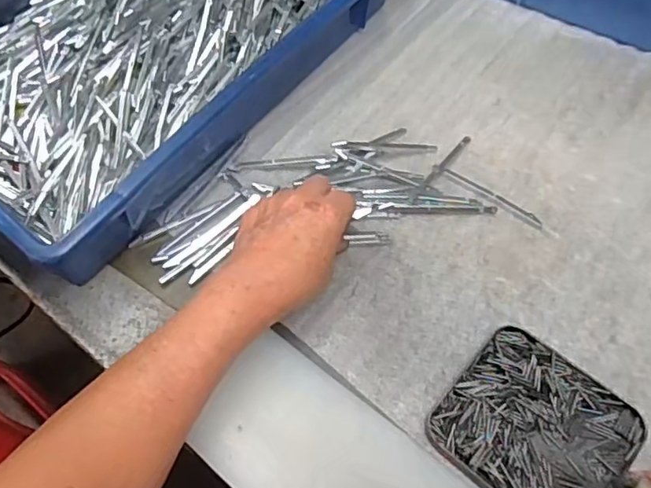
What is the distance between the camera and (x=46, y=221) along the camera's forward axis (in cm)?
41.6

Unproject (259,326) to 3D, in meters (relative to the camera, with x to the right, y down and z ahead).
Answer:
(-0.040, 0.049, 0.348)

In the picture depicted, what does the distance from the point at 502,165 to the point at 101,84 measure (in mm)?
342

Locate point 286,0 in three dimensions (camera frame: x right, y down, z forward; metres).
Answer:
(-0.036, -0.216, 0.514)

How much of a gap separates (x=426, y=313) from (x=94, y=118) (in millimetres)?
305

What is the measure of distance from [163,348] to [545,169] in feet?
1.107

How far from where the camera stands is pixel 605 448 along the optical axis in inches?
15.57

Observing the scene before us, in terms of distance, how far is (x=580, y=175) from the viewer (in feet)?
1.636

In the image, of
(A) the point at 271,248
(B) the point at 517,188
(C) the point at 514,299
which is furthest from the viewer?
(B) the point at 517,188

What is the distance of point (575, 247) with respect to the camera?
18.35 inches

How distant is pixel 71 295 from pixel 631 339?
1.281ft

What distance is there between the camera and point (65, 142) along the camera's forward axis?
1.476 ft

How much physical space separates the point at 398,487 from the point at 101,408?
0.185 m

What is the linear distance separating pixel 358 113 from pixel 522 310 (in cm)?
20.5

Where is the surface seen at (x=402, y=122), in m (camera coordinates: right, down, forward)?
(0.063, -0.104, 0.513)

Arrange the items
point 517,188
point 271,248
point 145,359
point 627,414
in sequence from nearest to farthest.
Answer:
1. point 145,359
2. point 271,248
3. point 627,414
4. point 517,188

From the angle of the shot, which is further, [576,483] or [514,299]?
[514,299]

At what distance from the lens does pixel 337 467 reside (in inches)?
14.70

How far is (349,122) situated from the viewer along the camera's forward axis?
50.8 centimetres

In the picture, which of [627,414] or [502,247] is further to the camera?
[502,247]

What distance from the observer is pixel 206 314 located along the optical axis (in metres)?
0.333

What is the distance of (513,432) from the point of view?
1.275ft

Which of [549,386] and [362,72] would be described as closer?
[549,386]
